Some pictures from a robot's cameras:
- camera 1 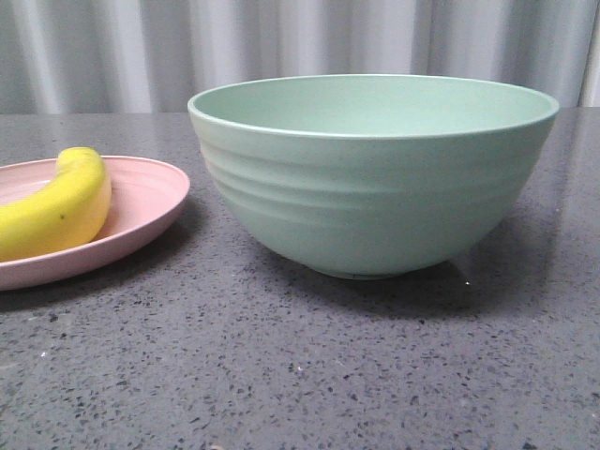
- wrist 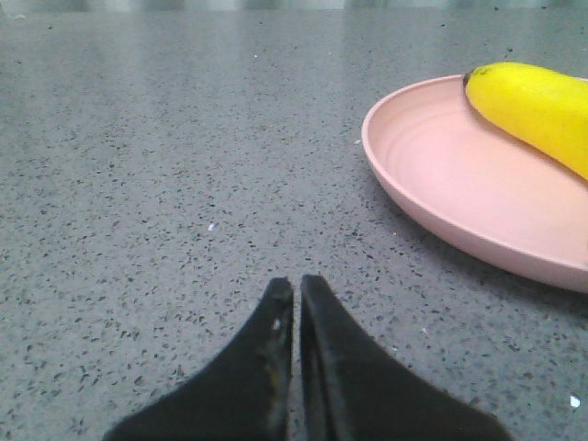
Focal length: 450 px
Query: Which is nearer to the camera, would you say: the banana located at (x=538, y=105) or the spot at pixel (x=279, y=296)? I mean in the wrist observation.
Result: The spot at pixel (x=279, y=296) is closest.
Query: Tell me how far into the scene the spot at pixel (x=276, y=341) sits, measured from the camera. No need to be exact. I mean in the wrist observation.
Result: 8 cm, roughly.
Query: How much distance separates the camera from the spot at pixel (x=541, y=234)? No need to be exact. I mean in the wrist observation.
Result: About 20 cm from the camera.
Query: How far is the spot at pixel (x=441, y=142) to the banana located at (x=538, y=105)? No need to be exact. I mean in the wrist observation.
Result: 5 cm
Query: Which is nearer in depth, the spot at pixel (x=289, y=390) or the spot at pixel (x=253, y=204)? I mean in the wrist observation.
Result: The spot at pixel (x=289, y=390), it seems.
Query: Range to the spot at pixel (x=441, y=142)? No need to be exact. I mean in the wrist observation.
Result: About 27 cm.
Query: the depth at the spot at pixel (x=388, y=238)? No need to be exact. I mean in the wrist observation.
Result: The depth is 21 cm.
